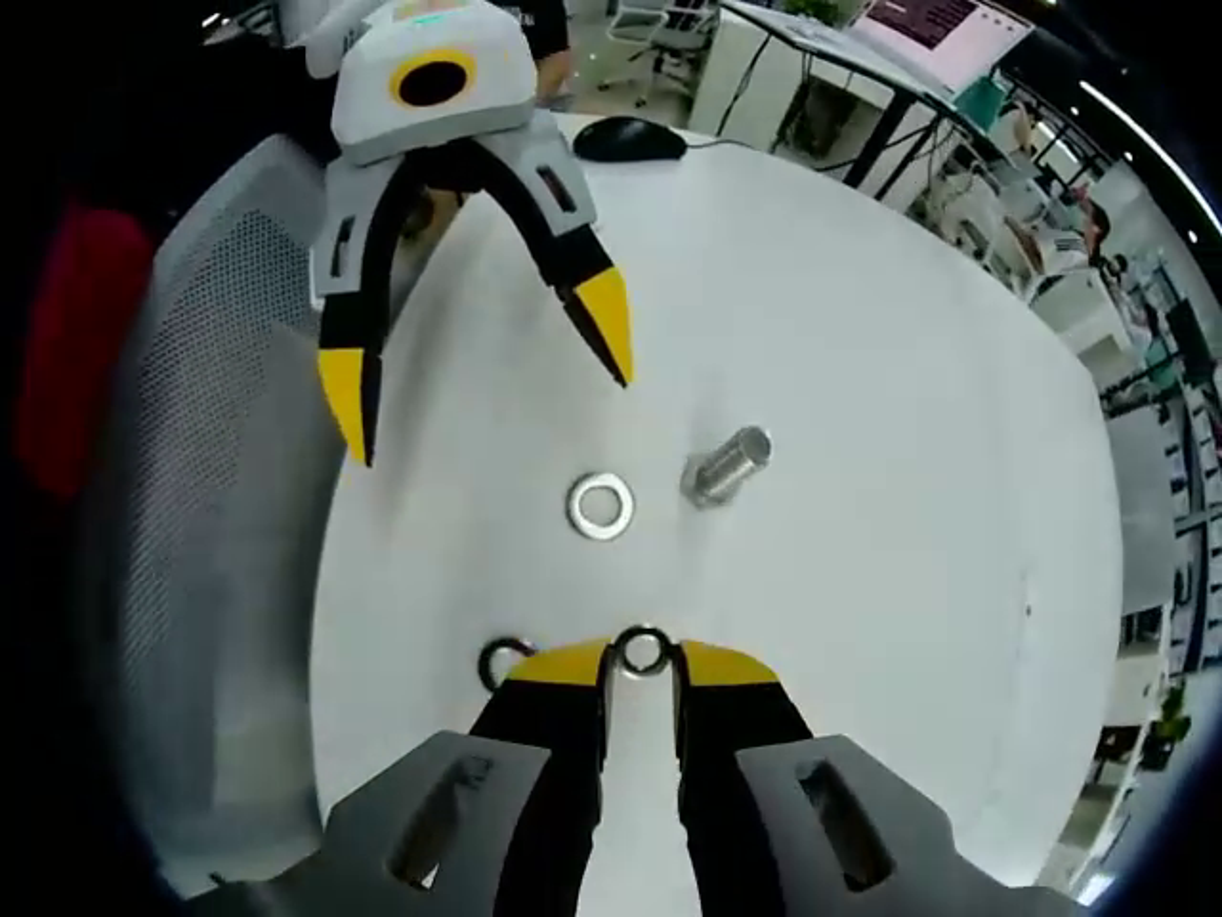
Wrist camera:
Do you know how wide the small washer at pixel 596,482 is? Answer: 1.3 inches
